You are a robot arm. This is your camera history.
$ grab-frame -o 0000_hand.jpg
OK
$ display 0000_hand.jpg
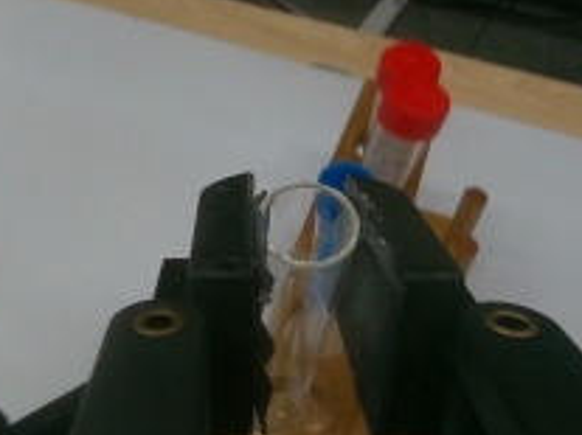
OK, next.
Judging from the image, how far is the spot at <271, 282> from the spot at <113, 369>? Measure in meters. ~0.029 meters.
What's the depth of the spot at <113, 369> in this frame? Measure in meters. ~0.063 meters.
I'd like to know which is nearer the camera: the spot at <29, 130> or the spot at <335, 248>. The spot at <335, 248>.
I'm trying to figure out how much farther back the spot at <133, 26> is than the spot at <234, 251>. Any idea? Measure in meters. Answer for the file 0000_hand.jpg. ~0.374 meters.
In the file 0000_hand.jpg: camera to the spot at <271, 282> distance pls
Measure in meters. ~0.087 meters.
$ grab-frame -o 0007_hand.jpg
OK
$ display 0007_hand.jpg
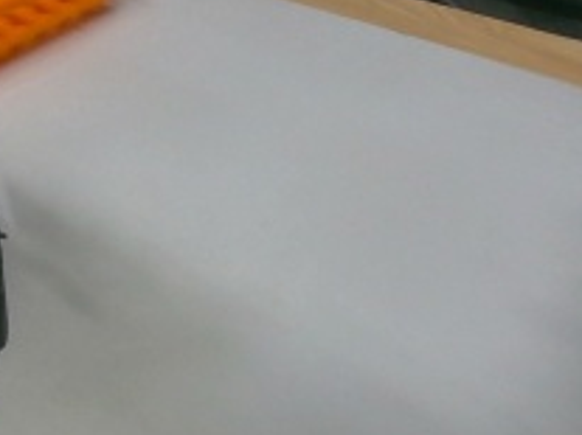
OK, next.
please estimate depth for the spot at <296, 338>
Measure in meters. ~0.258 meters.
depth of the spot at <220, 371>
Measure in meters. ~0.246 meters.
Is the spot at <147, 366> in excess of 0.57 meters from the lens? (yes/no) No.
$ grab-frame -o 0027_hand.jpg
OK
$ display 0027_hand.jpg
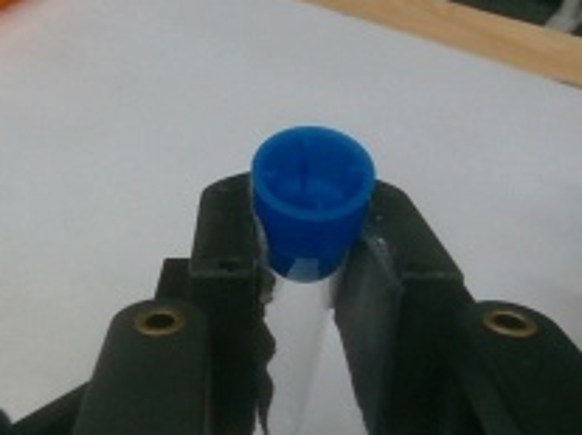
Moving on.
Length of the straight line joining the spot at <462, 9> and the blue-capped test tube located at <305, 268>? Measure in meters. ~0.445 meters.
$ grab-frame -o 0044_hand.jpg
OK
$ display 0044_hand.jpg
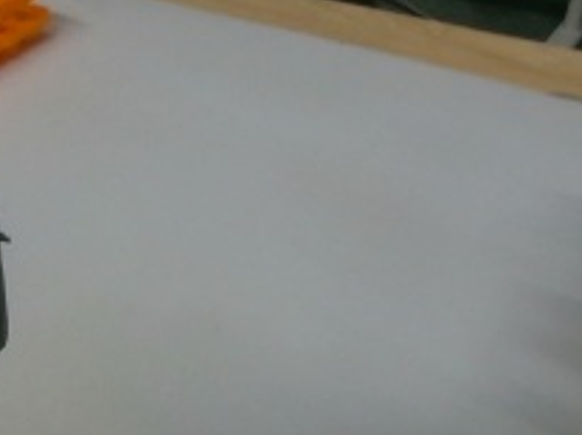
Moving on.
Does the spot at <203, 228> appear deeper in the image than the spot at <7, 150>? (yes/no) No.
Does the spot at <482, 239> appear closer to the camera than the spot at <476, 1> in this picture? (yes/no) Yes.
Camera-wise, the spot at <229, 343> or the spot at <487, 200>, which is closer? The spot at <229, 343>.
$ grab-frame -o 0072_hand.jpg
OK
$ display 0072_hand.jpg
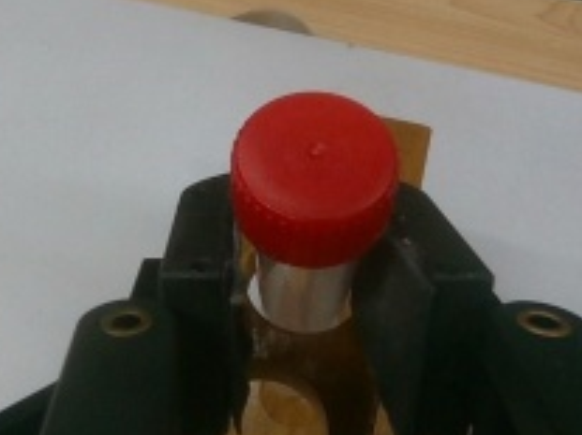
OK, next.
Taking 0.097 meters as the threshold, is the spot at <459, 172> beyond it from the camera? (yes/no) Yes.
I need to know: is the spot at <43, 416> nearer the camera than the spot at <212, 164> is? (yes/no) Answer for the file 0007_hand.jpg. Yes.
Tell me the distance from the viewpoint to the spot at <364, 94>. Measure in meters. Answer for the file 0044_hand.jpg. ~0.390 meters.
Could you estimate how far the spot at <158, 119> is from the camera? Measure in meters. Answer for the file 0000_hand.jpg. ~0.381 meters.
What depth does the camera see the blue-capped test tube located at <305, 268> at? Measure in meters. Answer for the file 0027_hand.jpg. ~0.078 meters.
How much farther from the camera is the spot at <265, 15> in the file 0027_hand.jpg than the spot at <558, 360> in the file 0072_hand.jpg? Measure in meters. 0.354 meters.
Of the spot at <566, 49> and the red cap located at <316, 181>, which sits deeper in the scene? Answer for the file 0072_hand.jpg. The spot at <566, 49>.
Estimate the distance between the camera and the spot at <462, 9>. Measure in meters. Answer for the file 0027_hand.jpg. ~0.471 meters.
